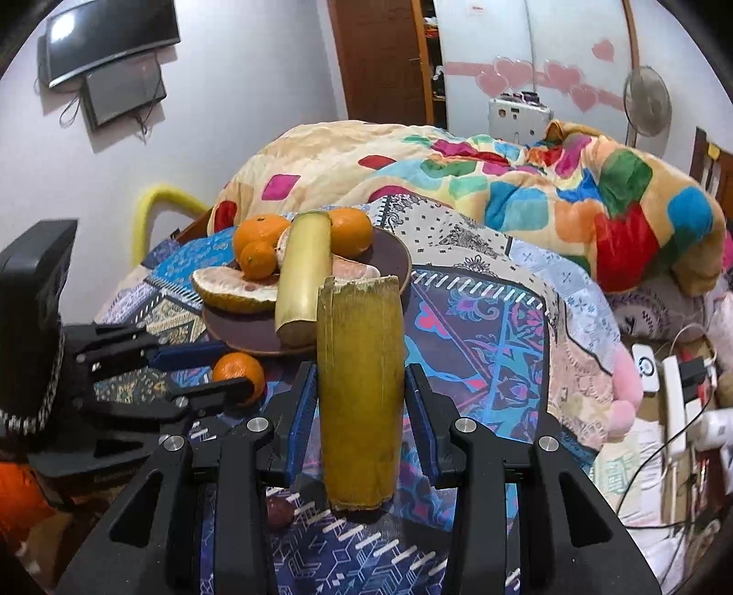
Give me the range from the camera to pixel [252, 455]. approx. 6.4 cm
What distance is pixel [118, 248] from the camera at? approx. 91.6 cm
How far is pixel [468, 385] from pixel [263, 318]? approx. 17.1 cm
